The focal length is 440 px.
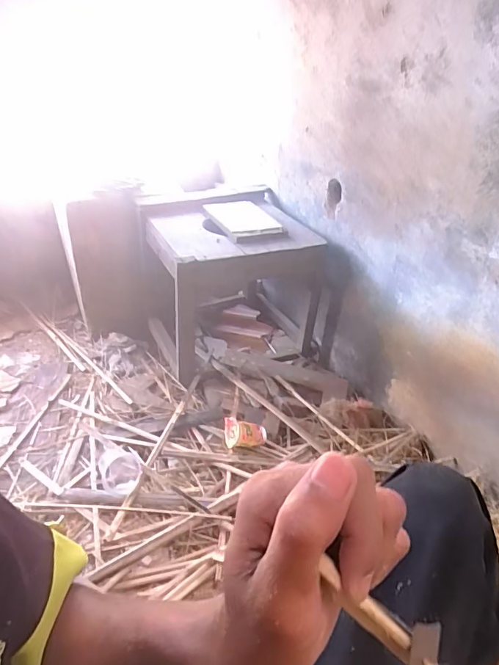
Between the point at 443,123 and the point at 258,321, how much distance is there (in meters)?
0.93

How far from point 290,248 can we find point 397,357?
1.356 ft

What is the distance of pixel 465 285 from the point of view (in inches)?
35.40

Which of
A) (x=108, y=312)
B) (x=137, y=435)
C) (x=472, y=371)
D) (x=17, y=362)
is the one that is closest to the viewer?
(x=472, y=371)

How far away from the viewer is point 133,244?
1489 millimetres

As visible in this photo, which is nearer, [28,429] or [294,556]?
[294,556]

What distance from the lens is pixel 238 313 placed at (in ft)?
5.42

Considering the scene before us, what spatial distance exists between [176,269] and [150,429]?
42.6 cm

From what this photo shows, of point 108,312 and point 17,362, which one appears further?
point 108,312

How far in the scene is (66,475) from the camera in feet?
3.36

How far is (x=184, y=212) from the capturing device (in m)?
1.37

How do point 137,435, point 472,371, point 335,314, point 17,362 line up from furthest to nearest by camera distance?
point 17,362
point 335,314
point 137,435
point 472,371

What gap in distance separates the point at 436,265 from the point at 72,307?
1375 millimetres

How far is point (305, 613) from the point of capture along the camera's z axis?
0.15 m

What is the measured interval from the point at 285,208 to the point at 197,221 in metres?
0.31

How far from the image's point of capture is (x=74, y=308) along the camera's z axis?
1.75 metres

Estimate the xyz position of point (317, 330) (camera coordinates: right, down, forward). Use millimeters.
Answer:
(227, -6, 1461)

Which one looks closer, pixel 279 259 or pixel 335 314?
pixel 279 259

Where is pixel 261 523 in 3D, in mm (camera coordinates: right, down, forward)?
(5, 74, 170)

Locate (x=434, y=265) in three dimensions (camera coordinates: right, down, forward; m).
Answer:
(0.408, -0.148, 0.962)

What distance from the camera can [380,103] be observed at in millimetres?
994

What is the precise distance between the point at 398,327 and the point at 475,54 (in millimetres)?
588

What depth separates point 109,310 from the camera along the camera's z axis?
5.458 ft
